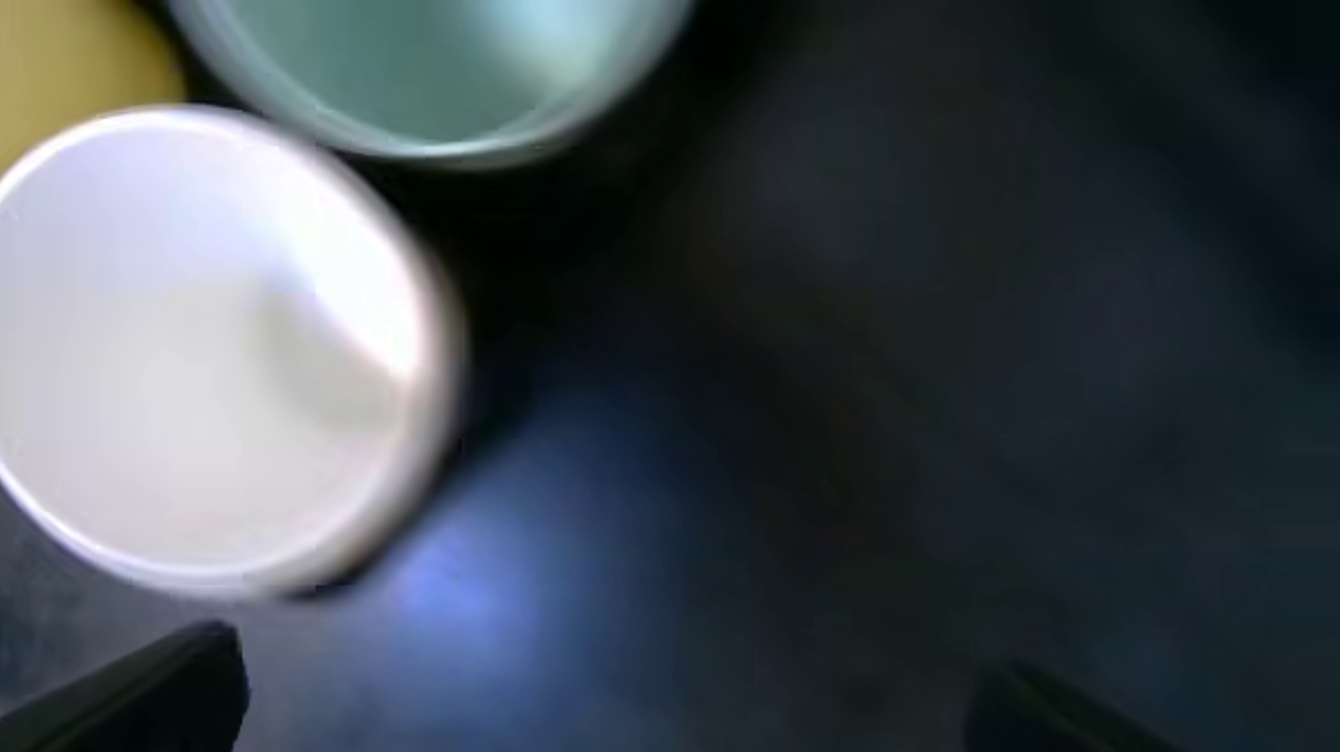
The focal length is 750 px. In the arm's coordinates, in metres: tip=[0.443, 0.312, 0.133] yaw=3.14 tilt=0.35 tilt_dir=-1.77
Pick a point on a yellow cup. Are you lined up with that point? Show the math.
Yellow cup: at (1, 69)
Going straight down, the gripper lands at: (581, 467)
Error right in the picture ≈ -0.095 m
Error up in the picture ≈ 0.080 m
Picture right, in the arm's axes = (cos(yaw), sin(yaw)) = (cos(3.14), sin(3.14)) = (-1.000, 0.002)
Picture up, in the arm's axes = (-sin(yaw), cos(yaw)) = (-0.002, -1.000)
Move = error right × picture right + error up × picture up = -0.095 × (-1.000, 0.002) + 0.080 × (-0.002, -1.000) = (0.095, -0.080) m
Target = tip + move = (0.443, 0.312) + (0.095, -0.080) = (0.538, 0.232) m
Length of the move = √(0.095² + (-0.080)²) = 0.124 m
Lined up (within 0.02 m)? 0.124 ≥ 0.02, so no
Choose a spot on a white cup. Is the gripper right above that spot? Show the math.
White cup: at (179, 216)
Going straight down, the gripper lands at: (581, 467)
Error right in the picture ≈ -0.065 m
Error up in the picture ≈ 0.058 m
Picture right, in the arm's axes = (cos(yaw), sin(yaw)) = (cos(3.14), sin(3.14)) = (-1.000, 0.002)
Picture up, in the arm's axes = (-sin(yaw), cos(yaw)) = (-0.002, -1.000)
Move = error right × picture right + error up × picture up = -0.065 × (-1.000, 0.002) + 0.058 × (-0.002, -1.000) = (0.065, -0.058) m
Target = tip + move = (0.443, 0.312) + (0.065, -0.058) = (0.508, 0.254) m
Length of the move = √(0.065² + (-0.058)²) = 0.087 m
Lined up (within 0.02 m)? 0.087 ≥ 0.02, so no
